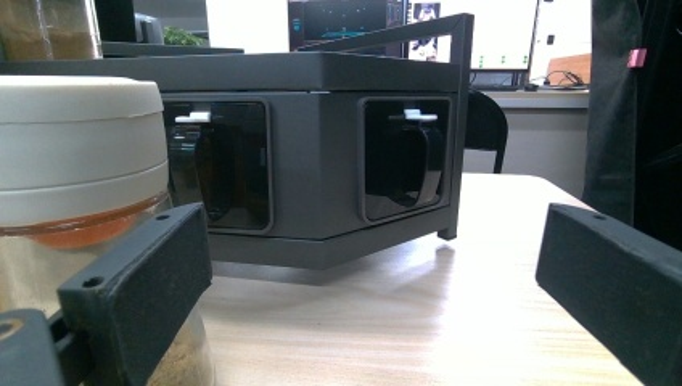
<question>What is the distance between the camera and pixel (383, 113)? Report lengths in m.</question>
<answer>0.210 m</answer>
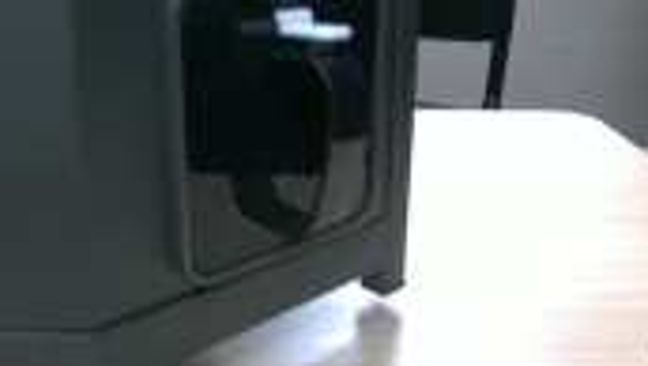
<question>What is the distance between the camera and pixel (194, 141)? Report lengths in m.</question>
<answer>0.207 m</answer>
